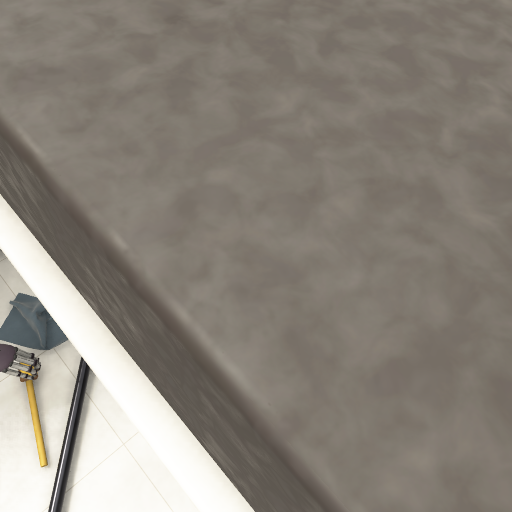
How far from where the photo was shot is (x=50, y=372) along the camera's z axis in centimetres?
146.2

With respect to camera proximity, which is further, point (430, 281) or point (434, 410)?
point (430, 281)

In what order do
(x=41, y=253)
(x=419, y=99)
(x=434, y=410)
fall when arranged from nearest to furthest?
1. (x=434, y=410)
2. (x=419, y=99)
3. (x=41, y=253)

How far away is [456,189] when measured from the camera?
435mm

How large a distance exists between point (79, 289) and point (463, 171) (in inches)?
20.75

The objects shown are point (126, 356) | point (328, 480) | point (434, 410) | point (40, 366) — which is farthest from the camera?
point (40, 366)

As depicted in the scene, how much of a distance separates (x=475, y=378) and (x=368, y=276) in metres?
0.107

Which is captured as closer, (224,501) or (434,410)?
(434,410)

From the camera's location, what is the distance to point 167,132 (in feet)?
1.444

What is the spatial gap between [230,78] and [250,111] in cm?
5.4

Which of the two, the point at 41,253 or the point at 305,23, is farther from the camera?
the point at 41,253

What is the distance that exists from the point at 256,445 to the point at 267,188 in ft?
0.699

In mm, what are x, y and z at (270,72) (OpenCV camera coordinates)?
(16, -199, 502)

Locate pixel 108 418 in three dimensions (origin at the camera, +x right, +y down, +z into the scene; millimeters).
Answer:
(-447, 493, 1405)

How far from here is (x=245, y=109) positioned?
0.467 metres

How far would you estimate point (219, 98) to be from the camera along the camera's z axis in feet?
1.550

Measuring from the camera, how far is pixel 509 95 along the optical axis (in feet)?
1.704

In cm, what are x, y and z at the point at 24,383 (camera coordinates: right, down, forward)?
(-71.8, 39.6, 143.7)

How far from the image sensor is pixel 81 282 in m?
0.607

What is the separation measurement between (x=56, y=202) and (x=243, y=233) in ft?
0.559

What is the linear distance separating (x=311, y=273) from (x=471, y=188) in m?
0.189

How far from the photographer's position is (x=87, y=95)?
457 millimetres

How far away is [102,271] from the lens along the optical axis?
16.93 inches
